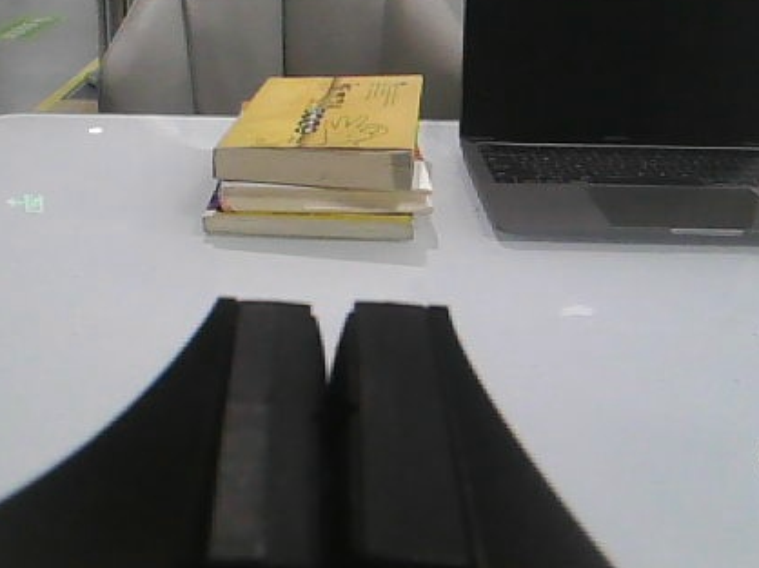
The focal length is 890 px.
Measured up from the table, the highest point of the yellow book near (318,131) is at 72mm.
